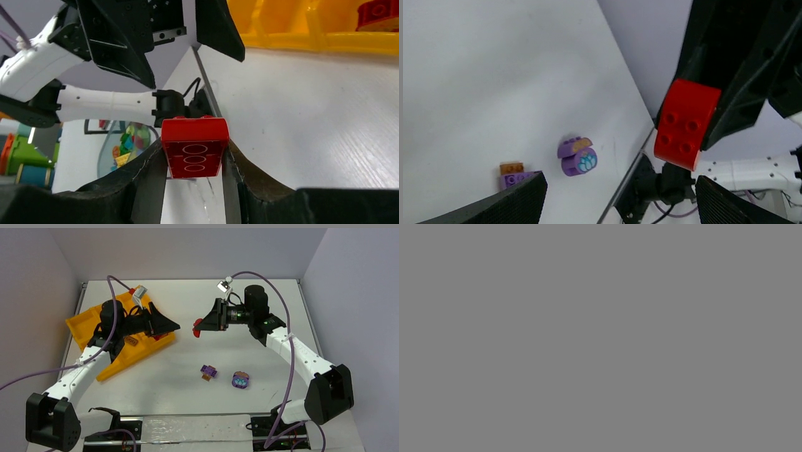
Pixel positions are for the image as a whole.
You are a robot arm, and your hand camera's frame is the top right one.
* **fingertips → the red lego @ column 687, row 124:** 5.9 centimeters.
